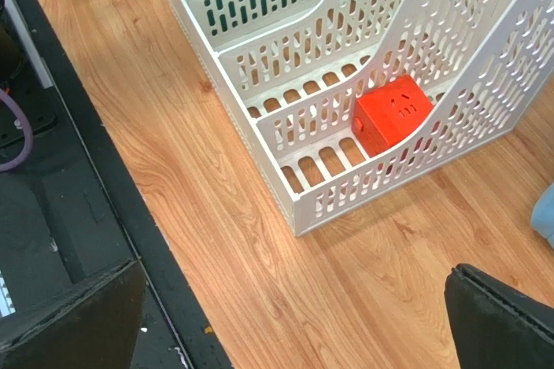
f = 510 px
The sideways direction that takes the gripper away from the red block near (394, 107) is left.
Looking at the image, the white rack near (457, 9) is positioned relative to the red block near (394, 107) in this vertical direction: up.
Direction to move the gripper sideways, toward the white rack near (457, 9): right.
